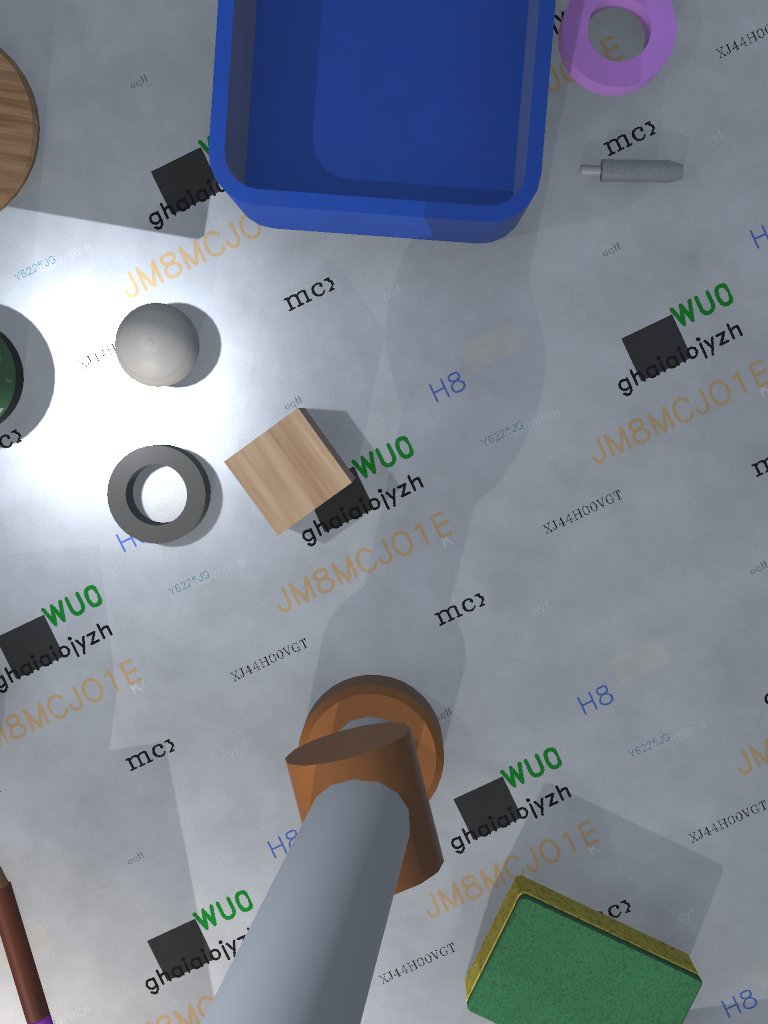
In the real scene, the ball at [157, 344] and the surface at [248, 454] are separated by 7.1 cm, point to point.
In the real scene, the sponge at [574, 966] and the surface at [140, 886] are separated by 23.6 cm, point to point.
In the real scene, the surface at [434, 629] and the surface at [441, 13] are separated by 32.0 cm, point to point.
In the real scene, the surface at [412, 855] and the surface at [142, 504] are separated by 25.0 cm, point to point.
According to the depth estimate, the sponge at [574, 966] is 70.8 cm from the camera.
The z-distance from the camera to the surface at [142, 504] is 73.0 cm.
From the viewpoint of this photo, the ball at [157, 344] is 68.1 cm away.
